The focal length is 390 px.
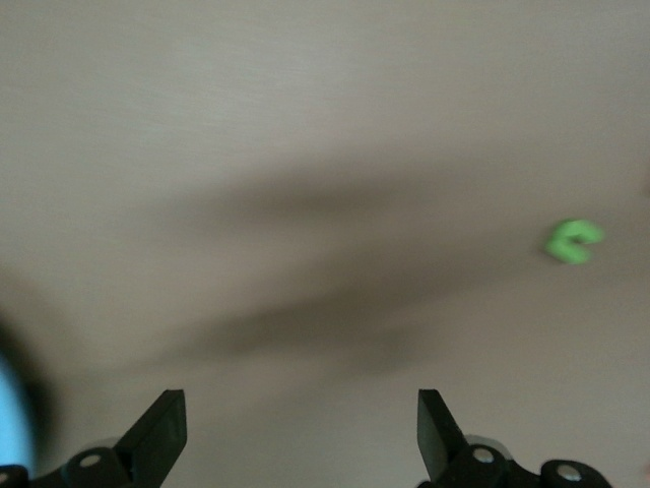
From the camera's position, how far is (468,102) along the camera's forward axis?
21.1cm

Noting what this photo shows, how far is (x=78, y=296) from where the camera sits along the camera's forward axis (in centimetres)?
21.9

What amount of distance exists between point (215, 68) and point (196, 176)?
0.055 metres

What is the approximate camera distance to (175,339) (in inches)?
9.11

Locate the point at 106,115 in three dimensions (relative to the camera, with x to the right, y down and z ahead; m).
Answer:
(-0.112, -0.067, 0.196)

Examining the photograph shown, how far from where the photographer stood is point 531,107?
0.706 ft

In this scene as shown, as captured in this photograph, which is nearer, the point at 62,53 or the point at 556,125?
the point at 62,53

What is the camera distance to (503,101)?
0.213m

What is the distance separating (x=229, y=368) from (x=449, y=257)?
14.9 cm

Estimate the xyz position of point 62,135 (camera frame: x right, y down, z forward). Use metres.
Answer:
(-0.134, -0.057, 0.197)

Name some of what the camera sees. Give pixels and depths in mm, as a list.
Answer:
- green letter [573,242]: 234 mm

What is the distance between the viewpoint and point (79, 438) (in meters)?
0.242

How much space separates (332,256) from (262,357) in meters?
0.076

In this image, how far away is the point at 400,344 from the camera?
0.246 meters

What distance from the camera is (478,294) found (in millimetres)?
242

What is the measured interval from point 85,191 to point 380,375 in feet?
0.657

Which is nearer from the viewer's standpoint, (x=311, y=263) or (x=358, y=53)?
(x=358, y=53)

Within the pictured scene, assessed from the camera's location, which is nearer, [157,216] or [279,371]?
[157,216]
